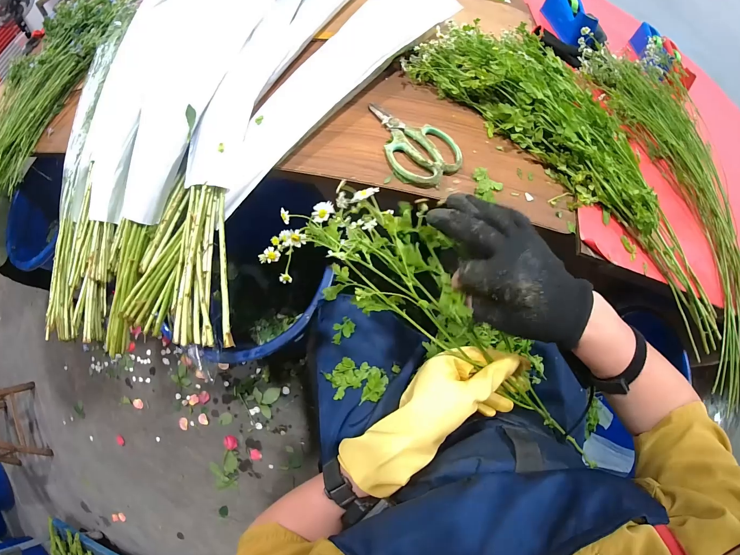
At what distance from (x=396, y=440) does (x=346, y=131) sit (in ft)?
1.28

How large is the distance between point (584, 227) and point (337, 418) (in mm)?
440

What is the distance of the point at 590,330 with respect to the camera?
230 millimetres

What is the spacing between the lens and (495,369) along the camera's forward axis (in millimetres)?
302

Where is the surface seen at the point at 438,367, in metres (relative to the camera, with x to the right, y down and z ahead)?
(0.068, 0.088, 0.314)

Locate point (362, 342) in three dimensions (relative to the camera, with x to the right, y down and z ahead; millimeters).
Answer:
(-11, 102, 514)

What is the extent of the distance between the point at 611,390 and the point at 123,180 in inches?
25.03

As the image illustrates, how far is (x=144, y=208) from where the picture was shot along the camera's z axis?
1.070 ft

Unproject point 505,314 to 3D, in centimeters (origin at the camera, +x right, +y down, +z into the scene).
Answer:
(11.5, 3.2, 26.4)

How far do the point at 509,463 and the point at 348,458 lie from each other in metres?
0.16

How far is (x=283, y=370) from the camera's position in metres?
1.05

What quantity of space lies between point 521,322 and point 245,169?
351mm

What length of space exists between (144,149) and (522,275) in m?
0.44

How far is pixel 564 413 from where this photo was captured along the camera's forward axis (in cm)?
41.2

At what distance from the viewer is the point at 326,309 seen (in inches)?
22.27

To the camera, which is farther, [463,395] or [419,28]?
[419,28]

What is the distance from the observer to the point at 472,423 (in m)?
0.36

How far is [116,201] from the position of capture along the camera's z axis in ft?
1.19

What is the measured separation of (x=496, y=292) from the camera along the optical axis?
0.26m
